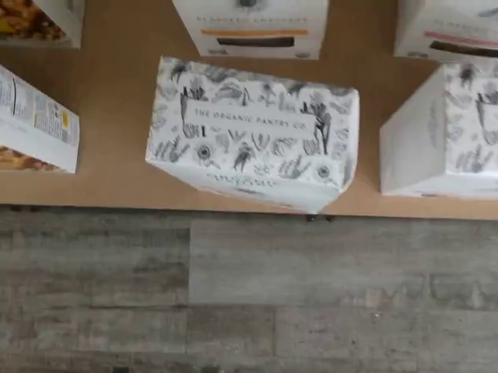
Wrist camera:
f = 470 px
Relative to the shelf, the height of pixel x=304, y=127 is 190 millimeters.
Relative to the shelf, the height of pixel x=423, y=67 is 0 millimeters.
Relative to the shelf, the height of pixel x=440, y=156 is 172 millimeters.
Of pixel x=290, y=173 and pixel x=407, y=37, pixel x=290, y=173 is higher.
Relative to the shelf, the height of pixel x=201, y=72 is 185 millimeters.
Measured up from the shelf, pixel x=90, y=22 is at 0 millimeters.
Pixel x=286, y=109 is 189 millimeters above the shelf.
